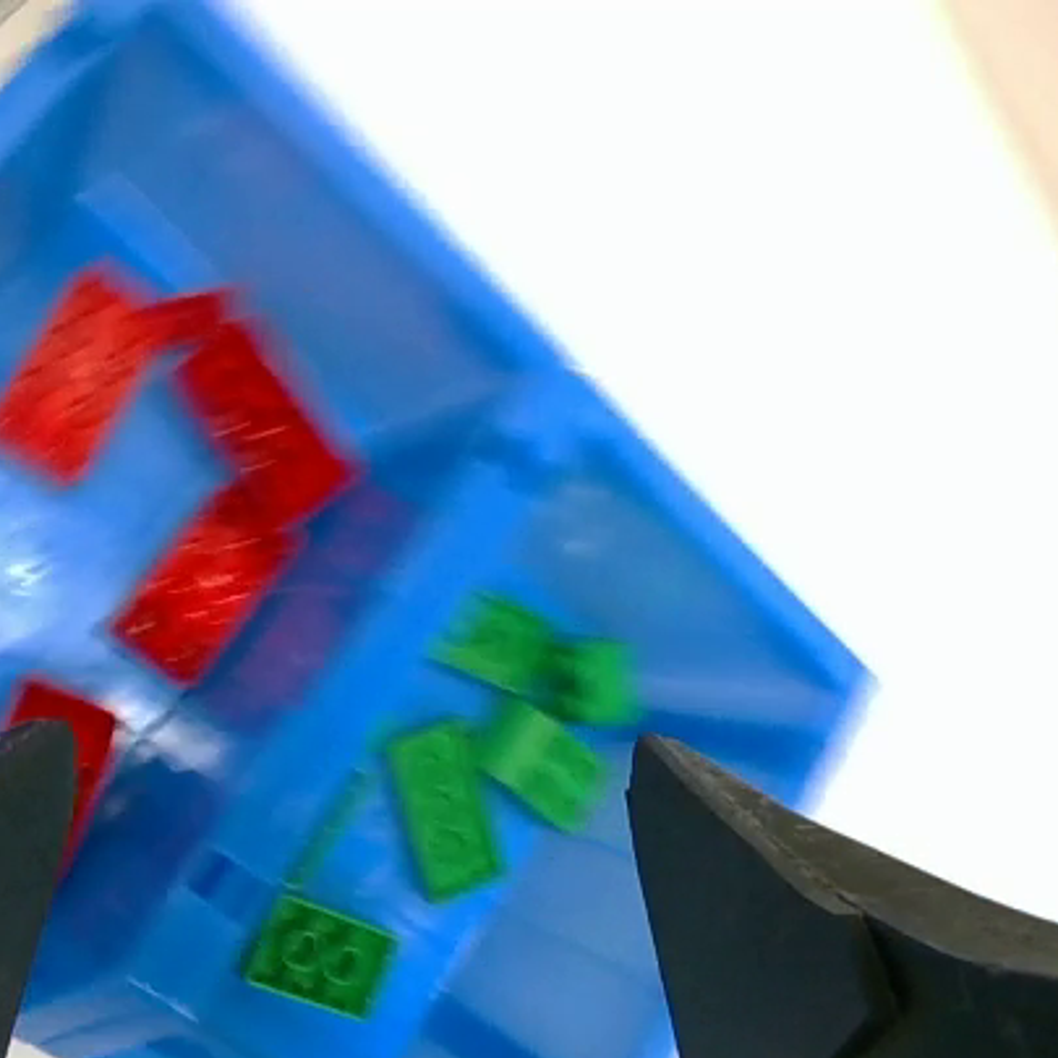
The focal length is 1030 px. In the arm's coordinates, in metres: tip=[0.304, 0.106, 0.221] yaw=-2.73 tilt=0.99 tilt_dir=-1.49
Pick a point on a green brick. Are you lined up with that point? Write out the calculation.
Green brick: at (314, 954)
Going straight down, the gripper lands at: (102, 707)
Gap right in the image ≈ 0.073 m
Gap up in the image ≈ -0.084 m
Image right, in the arm's axes = (cos(yaw), sin(yaw)) = (cos(-2.73), sin(-2.73)) = (-0.916, -0.400)
Image up, in the arm's axes = (-sin(yaw), cos(yaw)) = (0.400, -0.916)
Move = gap right · image right + gap up · image up = 0.073 · (-0.916, -0.400) + (-0.084) · (0.400, -0.916) = (-0.100, 0.048) m
Target = tip + move = (0.304, 0.106) + (-0.100, 0.048) = (0.204, 0.154) m
Length of the move = √((-0.100)² + 0.048²) = 0.111 m
Lined up (within 0.02 m)? 0.111 ≥ 0.02, so no
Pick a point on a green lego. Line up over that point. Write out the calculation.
Green lego: at (529, 751)
Going straight down, the gripper lands at: (102, 707)
Gap right in the image ≈ 0.159 m
Gap up in the image ≈ -0.017 m
Image right, in the arm's axes = (cos(yaw), sin(yaw)) = (cos(-2.73), sin(-2.73)) = (-0.916, -0.400)
Image up, in the arm's axes = (-sin(yaw), cos(yaw)) = (0.400, -0.916)
Move = gap right · image right + gap up · image up = 0.159 · (-0.916, -0.400) + (-0.017) · (0.400, -0.916) = (-0.152, -0.048) m
Target = tip + move = (0.304, 0.106) + (-0.152, -0.048) = (0.152, 0.058) m
Length of the move = √((-0.152)² + (-0.048)²) = 0.159 m
Lined up already (within 0.02 m)? 0.159 ≥ 0.02, so no
